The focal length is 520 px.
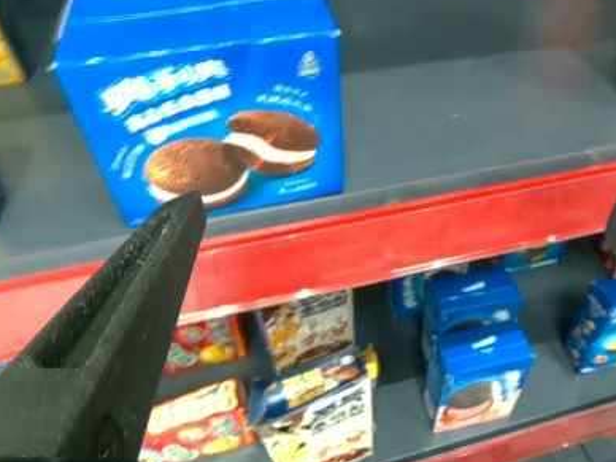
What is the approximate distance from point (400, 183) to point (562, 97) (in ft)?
0.465

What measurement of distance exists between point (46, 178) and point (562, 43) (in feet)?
1.183

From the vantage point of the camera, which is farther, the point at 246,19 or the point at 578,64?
the point at 578,64

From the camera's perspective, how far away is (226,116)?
0.761 feet

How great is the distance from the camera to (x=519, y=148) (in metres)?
0.293

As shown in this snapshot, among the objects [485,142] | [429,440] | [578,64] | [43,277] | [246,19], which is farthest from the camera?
[429,440]

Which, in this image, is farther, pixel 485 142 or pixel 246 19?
pixel 485 142

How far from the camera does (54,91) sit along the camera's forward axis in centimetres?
37.0

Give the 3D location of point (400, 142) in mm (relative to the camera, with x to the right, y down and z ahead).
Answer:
(55, -52, 303)

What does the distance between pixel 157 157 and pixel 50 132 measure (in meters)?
0.130

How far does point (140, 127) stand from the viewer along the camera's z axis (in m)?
0.230

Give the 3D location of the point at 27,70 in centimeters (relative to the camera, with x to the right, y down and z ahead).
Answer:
(-19.2, -11.1, 38.2)

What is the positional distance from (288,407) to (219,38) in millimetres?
348

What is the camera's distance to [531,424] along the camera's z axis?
58.0cm

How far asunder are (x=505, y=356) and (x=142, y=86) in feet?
1.429

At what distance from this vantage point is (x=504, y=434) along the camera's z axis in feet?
1.885

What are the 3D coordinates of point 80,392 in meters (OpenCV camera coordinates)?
(-0.032, 0.023, 0.077)

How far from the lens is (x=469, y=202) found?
0.905ft

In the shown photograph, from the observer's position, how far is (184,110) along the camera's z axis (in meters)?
0.227

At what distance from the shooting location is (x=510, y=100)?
32.7cm

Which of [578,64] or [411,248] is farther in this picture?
[578,64]

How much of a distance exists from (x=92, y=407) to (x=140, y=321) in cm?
1.9

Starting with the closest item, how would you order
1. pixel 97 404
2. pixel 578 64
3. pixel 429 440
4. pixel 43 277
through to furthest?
pixel 97 404, pixel 43 277, pixel 578 64, pixel 429 440
